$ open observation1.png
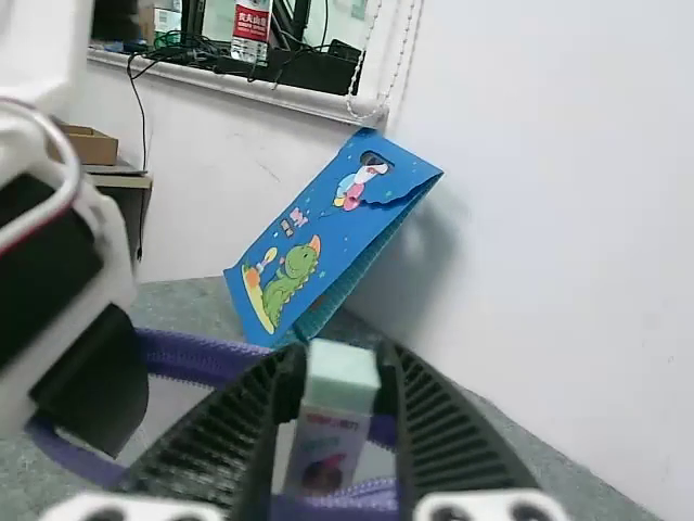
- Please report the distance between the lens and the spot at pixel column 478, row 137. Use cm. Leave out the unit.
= 51.2
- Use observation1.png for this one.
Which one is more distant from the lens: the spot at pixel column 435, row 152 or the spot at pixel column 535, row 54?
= spot at pixel column 435, row 152
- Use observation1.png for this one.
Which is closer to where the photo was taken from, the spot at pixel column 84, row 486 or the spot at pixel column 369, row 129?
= spot at pixel column 84, row 486
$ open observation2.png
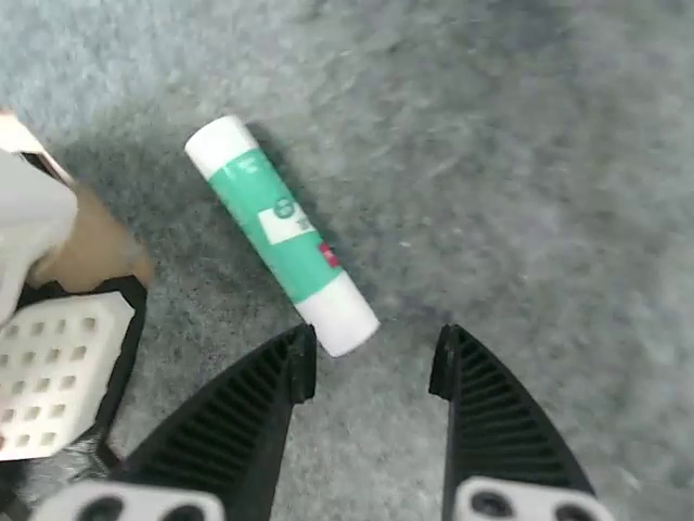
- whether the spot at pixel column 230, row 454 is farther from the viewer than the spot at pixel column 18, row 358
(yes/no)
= no
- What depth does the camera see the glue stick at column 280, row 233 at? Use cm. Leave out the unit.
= 15.0
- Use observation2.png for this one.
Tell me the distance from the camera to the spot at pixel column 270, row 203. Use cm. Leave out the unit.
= 15.0
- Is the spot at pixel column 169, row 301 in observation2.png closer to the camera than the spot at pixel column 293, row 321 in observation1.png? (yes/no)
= yes
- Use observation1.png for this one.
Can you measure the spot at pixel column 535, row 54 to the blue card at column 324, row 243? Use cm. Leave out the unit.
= 27.0
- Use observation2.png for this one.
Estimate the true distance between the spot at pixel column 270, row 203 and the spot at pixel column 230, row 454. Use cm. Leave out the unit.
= 8.2
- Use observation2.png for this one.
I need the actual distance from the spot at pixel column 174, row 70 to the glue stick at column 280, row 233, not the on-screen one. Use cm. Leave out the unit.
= 6.8
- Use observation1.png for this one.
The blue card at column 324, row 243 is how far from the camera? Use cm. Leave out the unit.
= 48.9
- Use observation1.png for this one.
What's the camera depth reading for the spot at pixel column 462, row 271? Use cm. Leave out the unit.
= 53.6
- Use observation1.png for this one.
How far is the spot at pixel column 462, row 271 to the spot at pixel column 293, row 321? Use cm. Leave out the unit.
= 19.4
